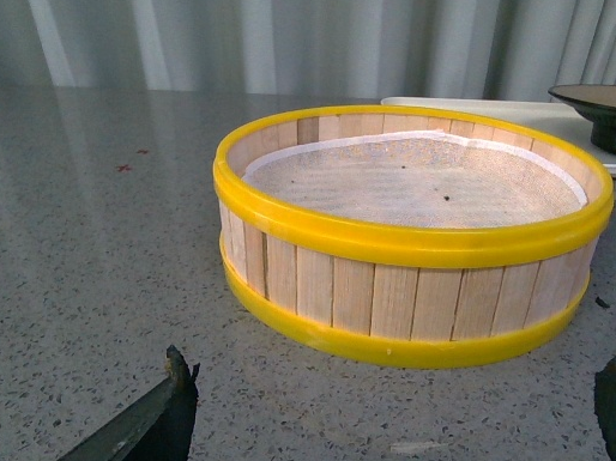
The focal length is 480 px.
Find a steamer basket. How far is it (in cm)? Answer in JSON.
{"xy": [381, 293], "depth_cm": 19.4}
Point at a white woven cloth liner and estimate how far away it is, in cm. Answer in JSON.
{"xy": [442, 180], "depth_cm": 33.9}
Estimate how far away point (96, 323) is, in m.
0.229
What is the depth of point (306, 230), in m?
0.191
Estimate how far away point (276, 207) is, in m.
0.198
